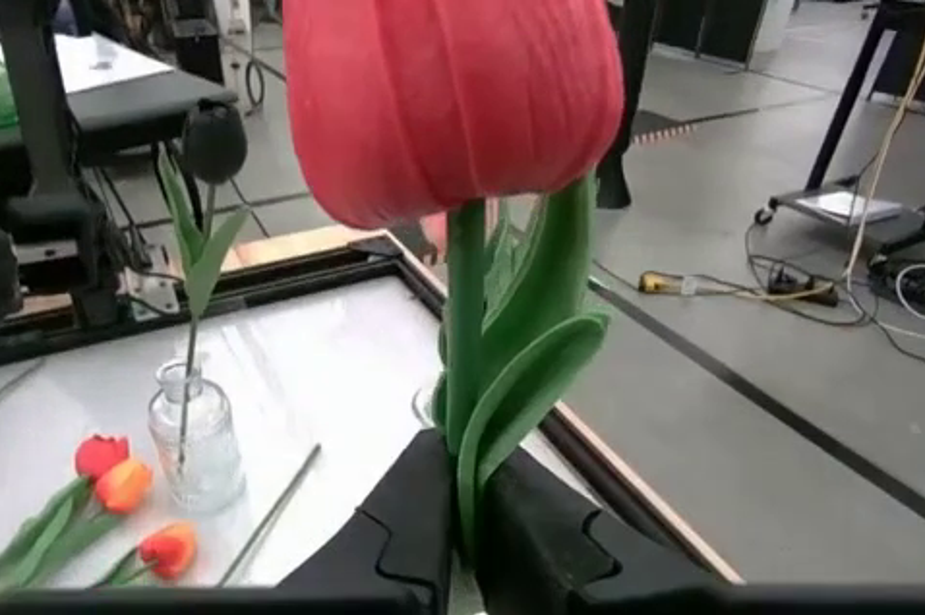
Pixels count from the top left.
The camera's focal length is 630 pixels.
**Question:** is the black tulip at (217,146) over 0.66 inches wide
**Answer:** Yep.

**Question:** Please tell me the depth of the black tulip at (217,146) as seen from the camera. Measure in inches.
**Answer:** About 13.5 inches.

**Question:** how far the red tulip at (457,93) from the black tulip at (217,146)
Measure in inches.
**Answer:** About 11.7 inches.

